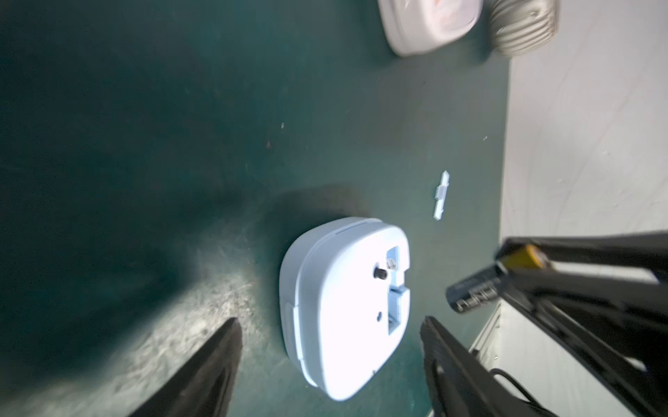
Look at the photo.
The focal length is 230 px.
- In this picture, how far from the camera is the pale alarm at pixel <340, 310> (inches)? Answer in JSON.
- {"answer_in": 4.8}
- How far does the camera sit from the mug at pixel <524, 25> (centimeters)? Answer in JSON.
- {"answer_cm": 33.4}
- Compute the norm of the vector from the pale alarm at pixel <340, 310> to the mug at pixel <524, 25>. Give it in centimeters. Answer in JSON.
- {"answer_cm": 45.1}
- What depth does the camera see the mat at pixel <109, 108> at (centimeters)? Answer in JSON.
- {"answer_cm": 8.3}
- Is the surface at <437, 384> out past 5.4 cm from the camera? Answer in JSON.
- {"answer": true}
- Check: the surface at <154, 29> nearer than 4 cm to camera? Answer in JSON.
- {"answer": false}
